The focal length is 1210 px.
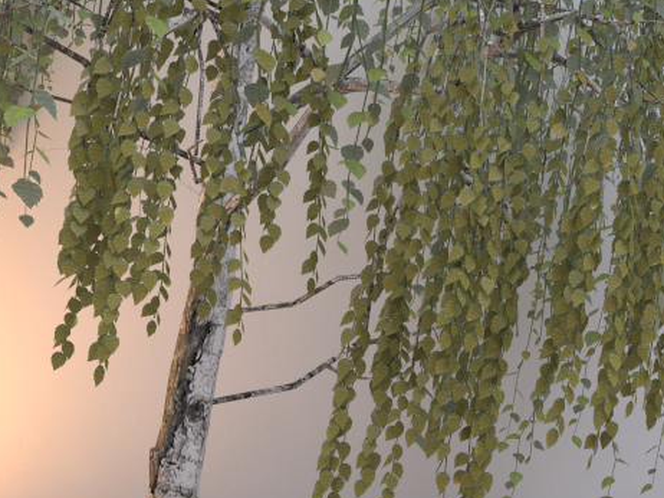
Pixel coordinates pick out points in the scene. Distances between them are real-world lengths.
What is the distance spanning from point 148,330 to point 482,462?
18.6 inches

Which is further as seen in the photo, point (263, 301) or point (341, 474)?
point (263, 301)

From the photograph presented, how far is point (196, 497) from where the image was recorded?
2.46 meters

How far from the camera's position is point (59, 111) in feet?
9.83

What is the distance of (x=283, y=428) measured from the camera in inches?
119

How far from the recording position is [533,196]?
1.74m

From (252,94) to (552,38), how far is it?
432mm

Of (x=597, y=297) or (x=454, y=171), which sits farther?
(x=597, y=297)

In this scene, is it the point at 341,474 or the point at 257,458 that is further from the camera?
the point at 257,458

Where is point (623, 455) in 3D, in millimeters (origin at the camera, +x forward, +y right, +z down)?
(3119, 748, 536)

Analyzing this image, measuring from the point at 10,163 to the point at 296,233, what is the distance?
648 mm

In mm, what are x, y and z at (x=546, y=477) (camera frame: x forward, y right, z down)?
(3095, 539, 584)

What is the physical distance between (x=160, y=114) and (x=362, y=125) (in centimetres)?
150

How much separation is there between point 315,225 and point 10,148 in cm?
143

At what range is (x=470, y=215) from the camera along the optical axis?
1.44 meters

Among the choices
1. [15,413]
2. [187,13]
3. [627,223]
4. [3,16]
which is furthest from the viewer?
[15,413]

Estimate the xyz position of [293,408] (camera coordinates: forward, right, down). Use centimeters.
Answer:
(303, -9, 38)

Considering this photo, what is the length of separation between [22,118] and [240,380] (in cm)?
170

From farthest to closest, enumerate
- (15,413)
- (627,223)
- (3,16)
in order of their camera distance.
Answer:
(15,413) → (3,16) → (627,223)

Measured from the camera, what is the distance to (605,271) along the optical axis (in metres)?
3.12

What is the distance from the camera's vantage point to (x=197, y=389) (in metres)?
2.46

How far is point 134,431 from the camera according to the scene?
2.99m

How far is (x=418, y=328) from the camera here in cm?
162
